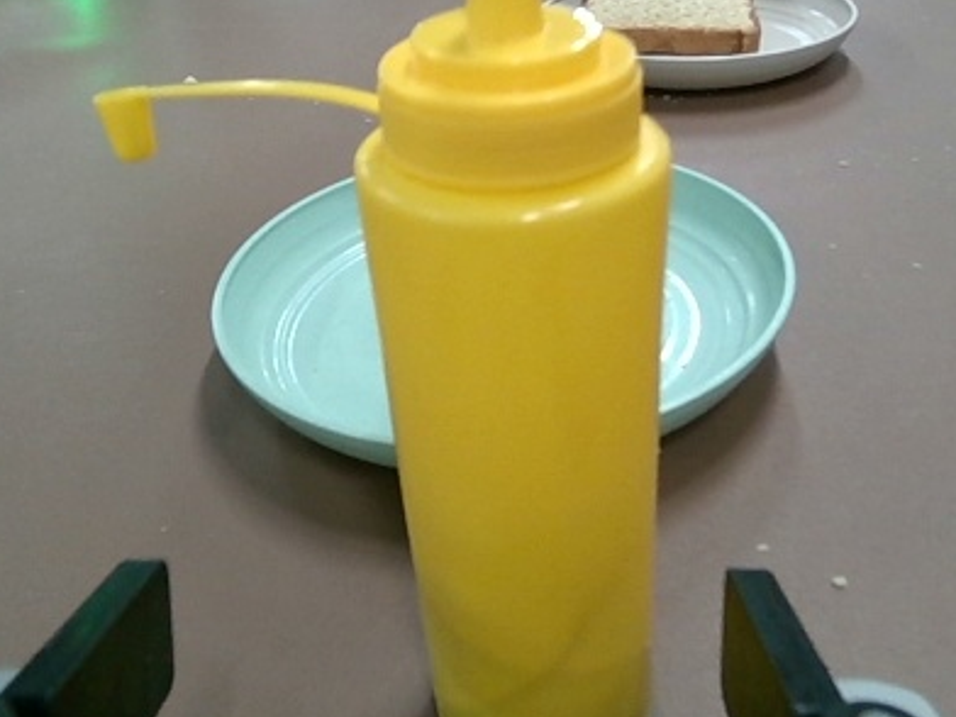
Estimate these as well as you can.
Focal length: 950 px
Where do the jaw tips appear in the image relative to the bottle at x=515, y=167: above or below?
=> Below.
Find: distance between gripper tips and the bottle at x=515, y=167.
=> 8.2 centimetres.
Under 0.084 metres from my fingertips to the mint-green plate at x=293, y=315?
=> No.
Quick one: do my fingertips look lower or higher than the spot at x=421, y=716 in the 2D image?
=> Higher.
